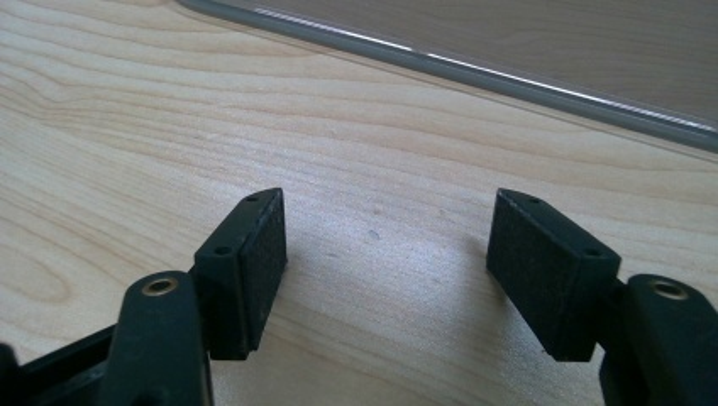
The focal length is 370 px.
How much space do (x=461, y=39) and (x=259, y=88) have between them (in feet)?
0.274

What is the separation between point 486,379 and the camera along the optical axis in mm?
90

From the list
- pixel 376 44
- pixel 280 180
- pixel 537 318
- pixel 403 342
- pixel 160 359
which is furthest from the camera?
pixel 376 44

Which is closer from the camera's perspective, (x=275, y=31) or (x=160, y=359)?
(x=160, y=359)

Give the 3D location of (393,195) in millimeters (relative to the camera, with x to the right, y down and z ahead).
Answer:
(11, -2, 116)

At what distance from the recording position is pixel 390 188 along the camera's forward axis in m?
0.117

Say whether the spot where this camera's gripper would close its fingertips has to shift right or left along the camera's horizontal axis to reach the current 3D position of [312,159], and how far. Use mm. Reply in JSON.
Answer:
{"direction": "left", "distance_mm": 24}

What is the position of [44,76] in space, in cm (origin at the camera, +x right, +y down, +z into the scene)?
(-12.3, -4.9, 14.3)

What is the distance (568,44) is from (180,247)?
0.533 feet

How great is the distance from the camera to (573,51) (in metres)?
0.146

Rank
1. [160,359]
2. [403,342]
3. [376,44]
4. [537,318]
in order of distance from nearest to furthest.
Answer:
[160,359] → [537,318] → [403,342] → [376,44]

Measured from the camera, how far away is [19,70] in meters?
0.145

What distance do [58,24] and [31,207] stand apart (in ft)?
0.312

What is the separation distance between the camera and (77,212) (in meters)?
0.114

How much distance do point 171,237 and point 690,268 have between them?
150 mm

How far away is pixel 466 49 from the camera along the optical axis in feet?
0.481

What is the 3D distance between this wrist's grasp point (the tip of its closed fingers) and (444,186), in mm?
23

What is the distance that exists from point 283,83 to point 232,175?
44 mm

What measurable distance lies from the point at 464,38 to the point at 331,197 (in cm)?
9.1

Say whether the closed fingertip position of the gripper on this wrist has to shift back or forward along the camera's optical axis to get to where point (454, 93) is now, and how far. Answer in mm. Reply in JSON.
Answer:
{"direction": "forward", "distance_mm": 25}

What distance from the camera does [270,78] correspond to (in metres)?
0.142

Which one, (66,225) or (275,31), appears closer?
(66,225)

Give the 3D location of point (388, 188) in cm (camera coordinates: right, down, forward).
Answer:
(1.0, -0.4, 11.7)

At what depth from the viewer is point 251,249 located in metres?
0.067

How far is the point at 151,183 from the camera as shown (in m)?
0.119

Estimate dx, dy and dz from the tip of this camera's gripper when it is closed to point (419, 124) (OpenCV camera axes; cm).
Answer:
(1.3, -3.4, 1.8)

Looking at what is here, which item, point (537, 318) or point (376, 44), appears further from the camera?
point (376, 44)
